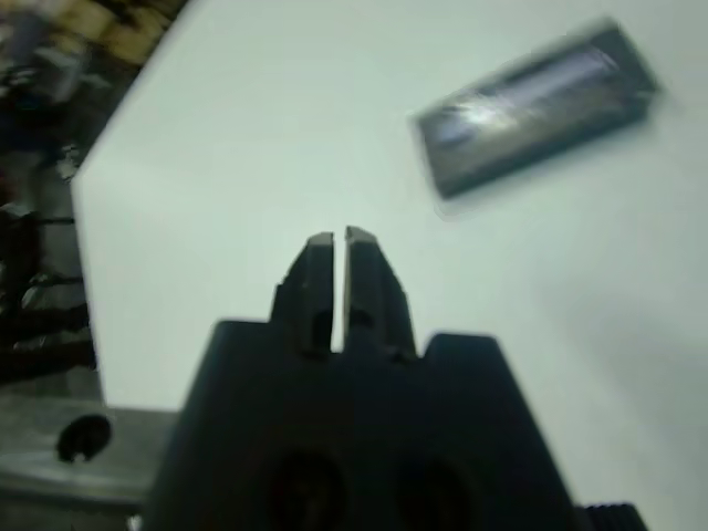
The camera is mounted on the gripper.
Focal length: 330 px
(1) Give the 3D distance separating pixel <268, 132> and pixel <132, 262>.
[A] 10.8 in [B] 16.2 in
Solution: [A] 10.8 in
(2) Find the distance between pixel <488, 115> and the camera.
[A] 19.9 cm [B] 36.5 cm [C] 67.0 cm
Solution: [A] 19.9 cm
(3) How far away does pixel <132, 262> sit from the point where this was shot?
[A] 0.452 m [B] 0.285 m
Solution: [A] 0.452 m
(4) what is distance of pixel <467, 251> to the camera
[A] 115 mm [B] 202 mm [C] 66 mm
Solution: [B] 202 mm
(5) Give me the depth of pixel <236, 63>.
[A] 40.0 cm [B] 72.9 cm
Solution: [A] 40.0 cm
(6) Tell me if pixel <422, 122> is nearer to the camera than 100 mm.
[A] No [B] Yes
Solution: [A] No
